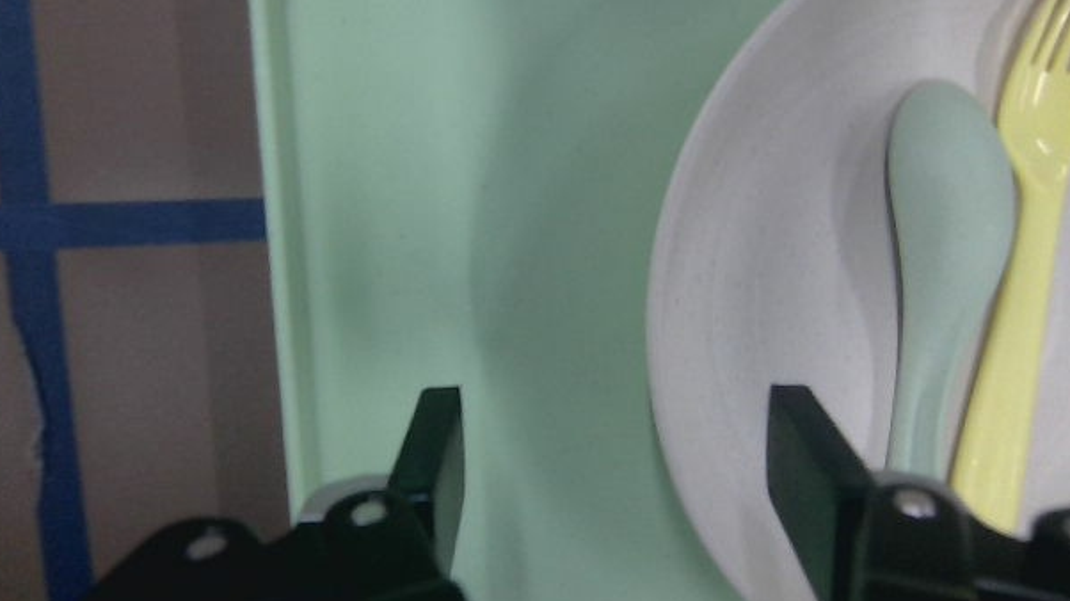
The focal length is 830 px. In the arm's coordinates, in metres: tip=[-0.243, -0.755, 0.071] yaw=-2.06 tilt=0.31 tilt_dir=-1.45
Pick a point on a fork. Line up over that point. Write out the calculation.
Fork: at (1030, 207)
Where the gripper would land: (557, 388)
Error right in the image ≈ 0.130 m
Error up in the image ≈ 0.044 m
Image right, in the arm's axes = (cos(yaw), sin(yaw)) = (cos(-2.06), sin(-2.06)) = (-0.470, -0.883)
Image up, in the arm's axes = (-sin(yaw), cos(yaw)) = (0.883, -0.470)
Move = error right · image right + error up · image up = 0.130 · (-0.470, -0.883) + 0.044 · (0.883, -0.470) = (-0.022, -0.135) m
Goal = tip + move = (-0.243, -0.755) + (-0.022, -0.135) = (-0.265, -0.890) m
Length of the move = √((-0.022)² + (-0.135)²) = 0.137 m
Lined up already (within 0.02 m)? 0.137 ≥ 0.02, so no
